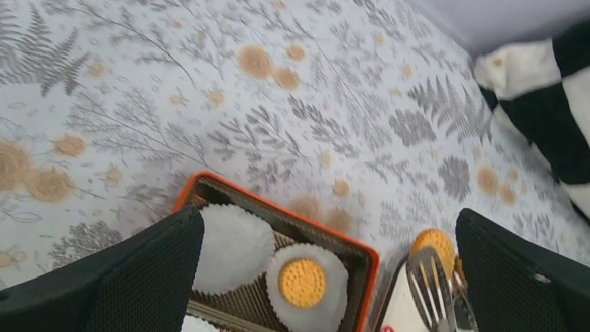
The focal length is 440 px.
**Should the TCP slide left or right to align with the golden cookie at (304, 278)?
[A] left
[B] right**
A

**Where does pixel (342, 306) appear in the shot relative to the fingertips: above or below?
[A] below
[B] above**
A

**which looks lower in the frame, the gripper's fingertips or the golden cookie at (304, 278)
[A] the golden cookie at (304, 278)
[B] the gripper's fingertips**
A

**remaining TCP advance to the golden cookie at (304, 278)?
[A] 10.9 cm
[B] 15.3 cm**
A

